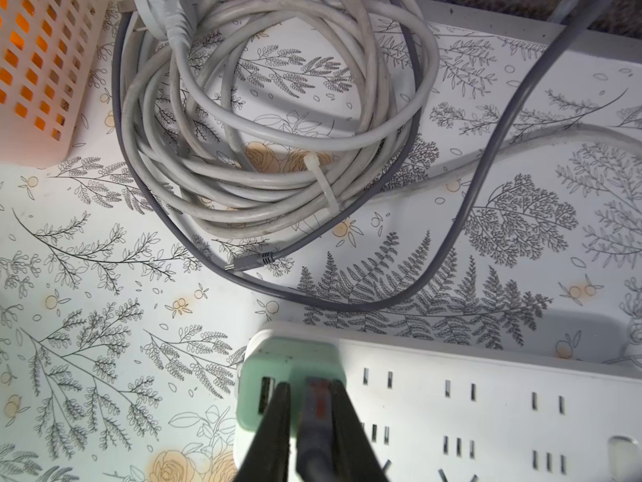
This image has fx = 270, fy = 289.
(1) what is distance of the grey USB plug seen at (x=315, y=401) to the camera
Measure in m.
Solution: Roughly 0.085 m from the viewpoint.
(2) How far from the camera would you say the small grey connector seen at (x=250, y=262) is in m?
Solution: It's roughly 0.187 m from the lens.
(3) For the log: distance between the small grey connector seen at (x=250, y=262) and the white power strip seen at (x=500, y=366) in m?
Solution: Somewhere around 0.157 m.
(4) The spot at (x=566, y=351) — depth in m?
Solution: The spot at (x=566, y=351) sits about 0.175 m away.
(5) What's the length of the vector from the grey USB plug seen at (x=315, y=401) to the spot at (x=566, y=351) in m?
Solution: Looks like 0.179 m.
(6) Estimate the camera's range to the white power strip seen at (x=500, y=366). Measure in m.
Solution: That's 0.147 m.
